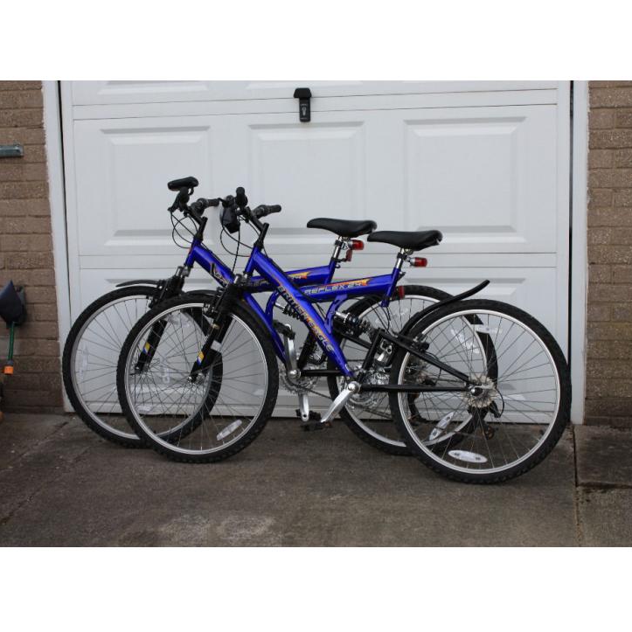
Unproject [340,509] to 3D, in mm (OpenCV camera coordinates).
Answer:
(96, 755, 3419)

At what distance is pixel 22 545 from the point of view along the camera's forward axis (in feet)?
10.4

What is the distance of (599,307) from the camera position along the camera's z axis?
166 inches

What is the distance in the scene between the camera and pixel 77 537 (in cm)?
322

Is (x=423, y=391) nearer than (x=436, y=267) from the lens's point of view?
Yes

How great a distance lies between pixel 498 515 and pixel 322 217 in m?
1.75

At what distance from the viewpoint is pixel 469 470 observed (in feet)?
11.9

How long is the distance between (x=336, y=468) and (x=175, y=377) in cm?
104

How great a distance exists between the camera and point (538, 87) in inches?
164

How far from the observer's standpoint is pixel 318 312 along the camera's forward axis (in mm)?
3946

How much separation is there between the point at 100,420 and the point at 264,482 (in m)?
1.01

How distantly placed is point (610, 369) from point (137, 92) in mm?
2732

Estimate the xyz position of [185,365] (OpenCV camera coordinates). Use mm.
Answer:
(-670, 256, 4490)

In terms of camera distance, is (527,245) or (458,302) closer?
(458,302)

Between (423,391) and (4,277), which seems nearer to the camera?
(423,391)

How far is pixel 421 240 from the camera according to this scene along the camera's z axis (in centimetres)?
364

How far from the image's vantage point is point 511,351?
13.9ft

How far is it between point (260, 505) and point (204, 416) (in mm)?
954

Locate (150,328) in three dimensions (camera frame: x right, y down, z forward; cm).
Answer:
(-75, 6, 398)

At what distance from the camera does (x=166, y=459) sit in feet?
13.2

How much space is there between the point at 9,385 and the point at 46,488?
1.21 m
